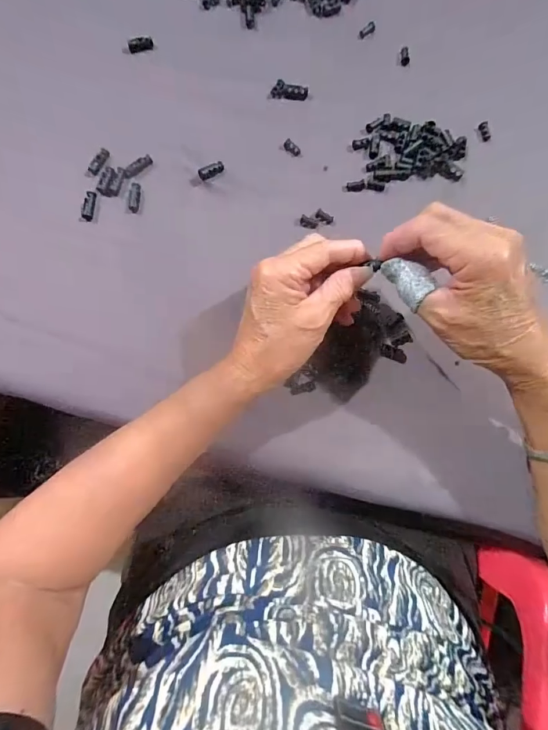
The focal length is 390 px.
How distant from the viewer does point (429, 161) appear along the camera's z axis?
36.3 cm

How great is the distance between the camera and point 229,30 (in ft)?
1.29

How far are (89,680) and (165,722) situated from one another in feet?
0.53

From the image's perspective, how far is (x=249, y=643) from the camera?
0.23 meters

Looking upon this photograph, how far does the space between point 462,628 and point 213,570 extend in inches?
8.47

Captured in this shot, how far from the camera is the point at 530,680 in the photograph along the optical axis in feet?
1.05

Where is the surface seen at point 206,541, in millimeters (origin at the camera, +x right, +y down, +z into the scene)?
(-65, 170, 373)

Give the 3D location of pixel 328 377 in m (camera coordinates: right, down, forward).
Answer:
(0.046, 0.011, 0.327)

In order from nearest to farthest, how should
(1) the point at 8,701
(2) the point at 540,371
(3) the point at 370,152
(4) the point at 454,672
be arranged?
(1) the point at 8,701, (2) the point at 540,371, (4) the point at 454,672, (3) the point at 370,152

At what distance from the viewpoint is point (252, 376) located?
0.862ft

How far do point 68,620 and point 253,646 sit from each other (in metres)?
0.14

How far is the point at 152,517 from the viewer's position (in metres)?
0.37

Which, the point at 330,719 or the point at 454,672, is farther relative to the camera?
the point at 454,672

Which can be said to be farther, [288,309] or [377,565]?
[377,565]

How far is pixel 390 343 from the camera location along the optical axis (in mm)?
333

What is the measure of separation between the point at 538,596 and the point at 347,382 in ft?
0.82

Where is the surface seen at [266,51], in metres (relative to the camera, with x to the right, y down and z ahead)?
(-0.007, -0.319, 0.393)

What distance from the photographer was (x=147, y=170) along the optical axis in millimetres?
361

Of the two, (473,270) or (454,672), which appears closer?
(473,270)

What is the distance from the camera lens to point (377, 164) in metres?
0.37

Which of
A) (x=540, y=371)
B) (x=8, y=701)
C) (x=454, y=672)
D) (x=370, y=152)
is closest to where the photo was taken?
(x=8, y=701)

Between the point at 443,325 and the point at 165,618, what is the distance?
292 mm

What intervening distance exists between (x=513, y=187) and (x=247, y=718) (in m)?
0.66
